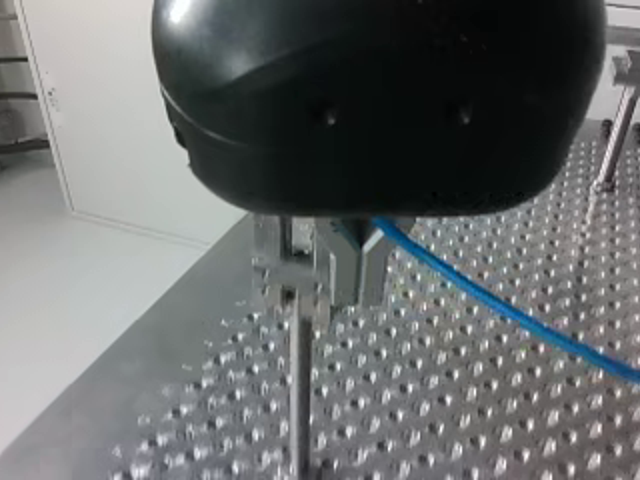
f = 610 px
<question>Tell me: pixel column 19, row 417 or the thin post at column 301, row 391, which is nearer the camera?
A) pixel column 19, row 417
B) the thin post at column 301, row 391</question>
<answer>B</answer>
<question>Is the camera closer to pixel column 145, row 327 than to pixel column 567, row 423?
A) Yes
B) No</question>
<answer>B</answer>
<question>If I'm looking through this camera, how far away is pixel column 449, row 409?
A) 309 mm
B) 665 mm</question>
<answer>A</answer>
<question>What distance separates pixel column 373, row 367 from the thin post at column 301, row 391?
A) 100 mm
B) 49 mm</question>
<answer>A</answer>
